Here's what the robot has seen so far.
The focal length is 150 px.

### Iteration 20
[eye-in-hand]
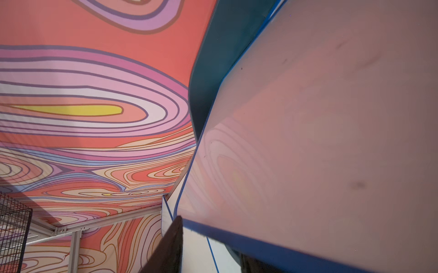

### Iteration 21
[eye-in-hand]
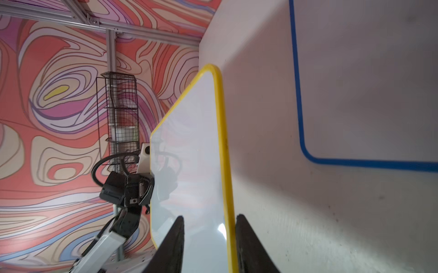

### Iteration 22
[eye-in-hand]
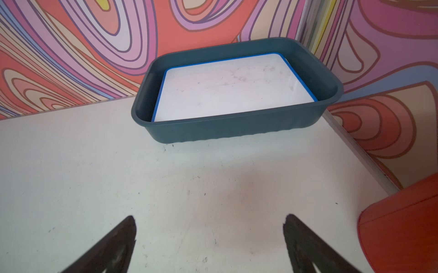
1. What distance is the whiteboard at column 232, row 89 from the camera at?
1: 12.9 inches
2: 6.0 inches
1
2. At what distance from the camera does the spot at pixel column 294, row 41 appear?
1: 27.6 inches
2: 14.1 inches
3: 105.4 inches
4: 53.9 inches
2
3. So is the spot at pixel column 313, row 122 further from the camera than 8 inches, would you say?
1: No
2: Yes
2
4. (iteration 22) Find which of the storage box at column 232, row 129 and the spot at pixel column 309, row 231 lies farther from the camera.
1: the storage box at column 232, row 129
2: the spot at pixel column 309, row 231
1
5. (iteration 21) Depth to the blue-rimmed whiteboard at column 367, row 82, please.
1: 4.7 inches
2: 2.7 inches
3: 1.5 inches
1
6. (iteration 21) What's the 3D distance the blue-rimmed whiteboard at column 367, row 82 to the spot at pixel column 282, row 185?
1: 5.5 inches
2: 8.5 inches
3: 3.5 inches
1
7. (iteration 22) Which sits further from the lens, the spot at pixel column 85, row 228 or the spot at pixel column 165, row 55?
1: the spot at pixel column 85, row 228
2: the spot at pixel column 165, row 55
2
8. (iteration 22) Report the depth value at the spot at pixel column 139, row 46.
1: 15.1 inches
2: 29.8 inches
1
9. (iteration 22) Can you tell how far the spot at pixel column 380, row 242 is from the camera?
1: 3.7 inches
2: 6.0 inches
2
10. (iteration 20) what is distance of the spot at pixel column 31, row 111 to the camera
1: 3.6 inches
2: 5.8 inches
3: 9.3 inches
3
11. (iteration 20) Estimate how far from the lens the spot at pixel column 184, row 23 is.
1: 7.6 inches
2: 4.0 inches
1
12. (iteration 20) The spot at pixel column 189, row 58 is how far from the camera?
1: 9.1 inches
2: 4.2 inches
1
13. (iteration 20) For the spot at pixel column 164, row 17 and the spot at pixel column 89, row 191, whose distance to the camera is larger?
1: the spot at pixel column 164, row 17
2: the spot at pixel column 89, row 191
2
